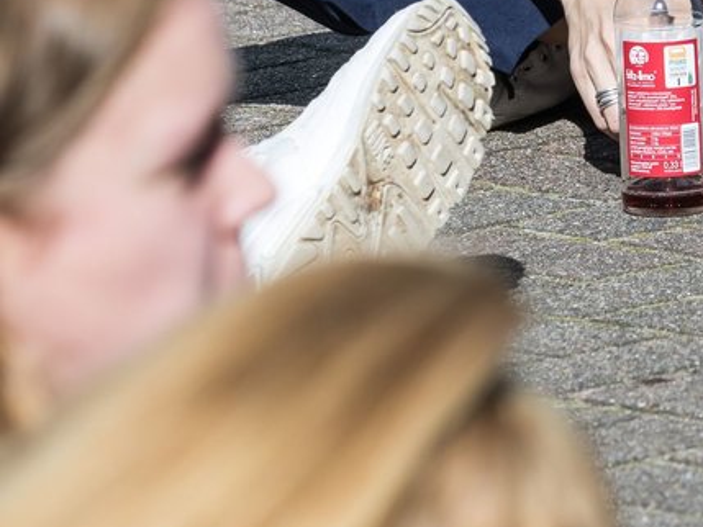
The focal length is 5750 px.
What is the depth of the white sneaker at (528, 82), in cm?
601.2
